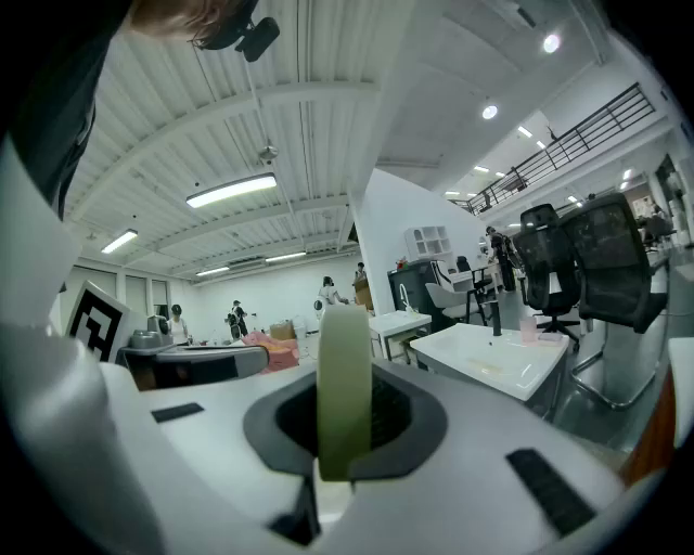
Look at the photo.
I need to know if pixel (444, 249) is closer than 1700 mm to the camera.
no

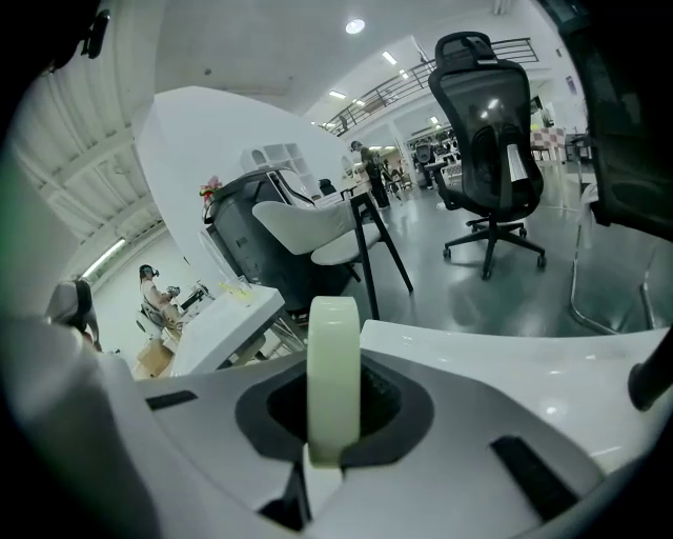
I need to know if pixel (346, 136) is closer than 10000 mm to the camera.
yes

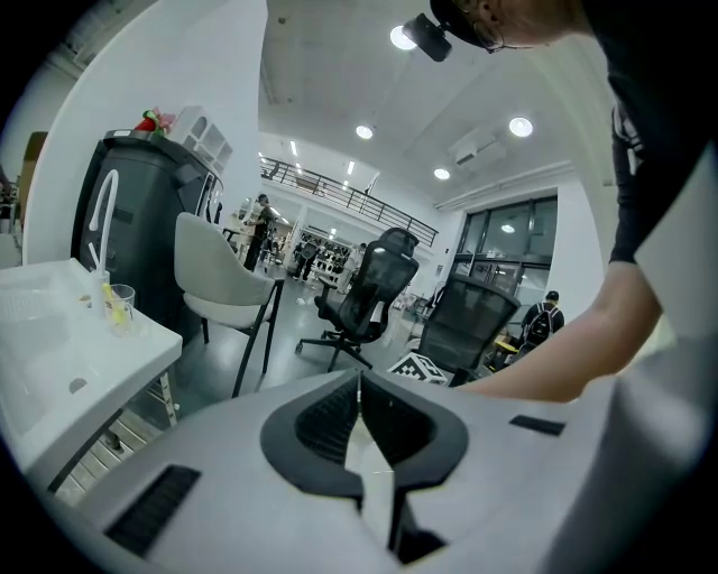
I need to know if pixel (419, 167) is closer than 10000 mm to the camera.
yes

